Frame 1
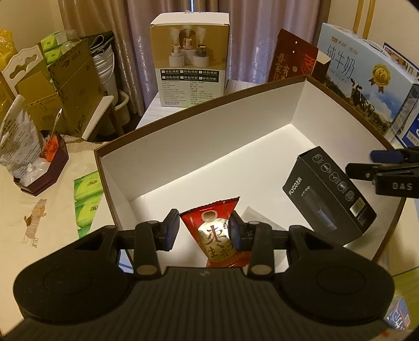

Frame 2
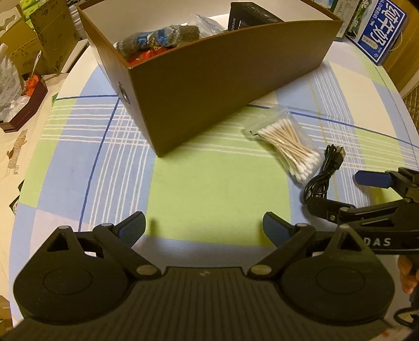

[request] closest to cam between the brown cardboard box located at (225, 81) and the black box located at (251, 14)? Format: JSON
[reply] {"answer": "brown cardboard box"}
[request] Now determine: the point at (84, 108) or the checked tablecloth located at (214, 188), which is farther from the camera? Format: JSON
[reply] {"answer": "point at (84, 108)"}
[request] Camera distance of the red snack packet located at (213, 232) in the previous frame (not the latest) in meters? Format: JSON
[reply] {"answer_m": 0.136}
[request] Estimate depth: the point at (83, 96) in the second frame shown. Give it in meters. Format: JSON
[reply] {"answer_m": 0.236}
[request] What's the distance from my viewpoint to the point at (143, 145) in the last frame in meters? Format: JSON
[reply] {"answer_m": 0.208}
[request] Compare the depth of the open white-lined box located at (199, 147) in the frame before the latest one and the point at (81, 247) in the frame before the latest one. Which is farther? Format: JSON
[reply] {"answer": "open white-lined box located at (199, 147) in the frame before the latest one"}
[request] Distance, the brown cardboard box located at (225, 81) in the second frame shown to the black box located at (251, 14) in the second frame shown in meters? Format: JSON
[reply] {"answer_m": 0.156}
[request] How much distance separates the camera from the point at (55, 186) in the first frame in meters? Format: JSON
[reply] {"answer_m": 0.586}
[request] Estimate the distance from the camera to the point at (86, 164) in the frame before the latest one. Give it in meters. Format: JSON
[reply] {"answer_m": 0.639}
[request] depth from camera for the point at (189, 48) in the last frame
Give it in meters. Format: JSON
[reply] {"answer_m": 0.108}
